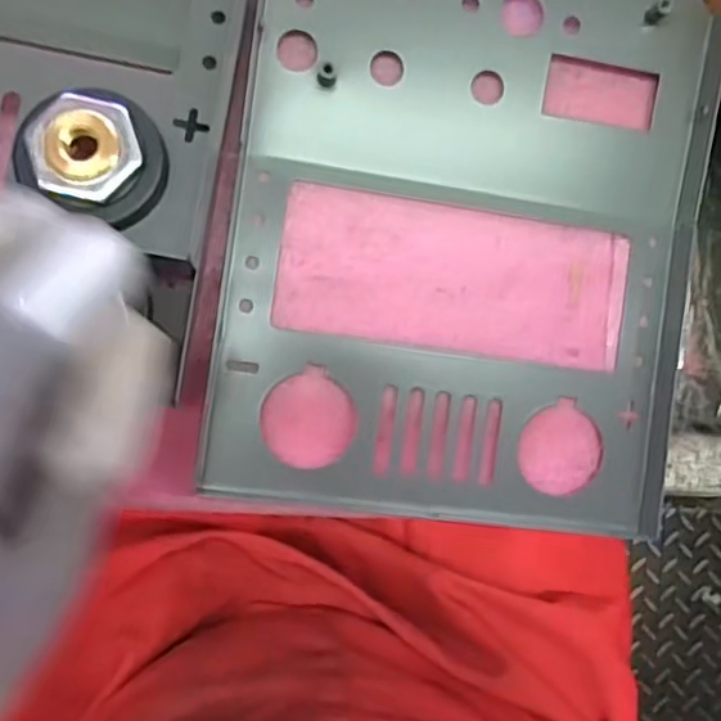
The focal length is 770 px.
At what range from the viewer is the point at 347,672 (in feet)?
1.24

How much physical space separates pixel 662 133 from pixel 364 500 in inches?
6.40

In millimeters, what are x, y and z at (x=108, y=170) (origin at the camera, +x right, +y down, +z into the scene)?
(-65, -49, 206)

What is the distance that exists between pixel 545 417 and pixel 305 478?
84mm

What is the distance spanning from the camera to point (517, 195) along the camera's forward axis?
0.856 ft

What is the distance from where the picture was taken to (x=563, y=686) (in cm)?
41.8

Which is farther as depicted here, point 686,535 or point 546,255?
point 686,535

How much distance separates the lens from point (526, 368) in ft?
0.85

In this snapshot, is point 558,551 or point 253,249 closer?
point 253,249

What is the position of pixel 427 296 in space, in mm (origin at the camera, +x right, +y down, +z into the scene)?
(23, -22, 257)

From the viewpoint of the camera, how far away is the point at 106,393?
6.41 inches

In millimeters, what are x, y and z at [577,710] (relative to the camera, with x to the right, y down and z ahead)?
(119, 192, 417)

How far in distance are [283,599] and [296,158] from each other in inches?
10.52

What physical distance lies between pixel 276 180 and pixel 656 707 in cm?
106.6

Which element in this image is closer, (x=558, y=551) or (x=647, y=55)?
(x=647, y=55)

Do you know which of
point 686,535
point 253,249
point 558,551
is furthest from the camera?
point 686,535

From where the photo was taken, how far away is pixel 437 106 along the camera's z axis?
254 mm

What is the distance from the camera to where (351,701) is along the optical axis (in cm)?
36.2

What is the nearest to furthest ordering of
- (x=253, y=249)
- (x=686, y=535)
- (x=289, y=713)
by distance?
1. (x=253, y=249)
2. (x=289, y=713)
3. (x=686, y=535)

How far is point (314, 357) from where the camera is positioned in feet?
0.83

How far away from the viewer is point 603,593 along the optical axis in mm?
451

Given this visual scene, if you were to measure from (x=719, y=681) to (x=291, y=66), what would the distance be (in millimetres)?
1116

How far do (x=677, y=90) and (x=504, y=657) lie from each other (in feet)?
0.96
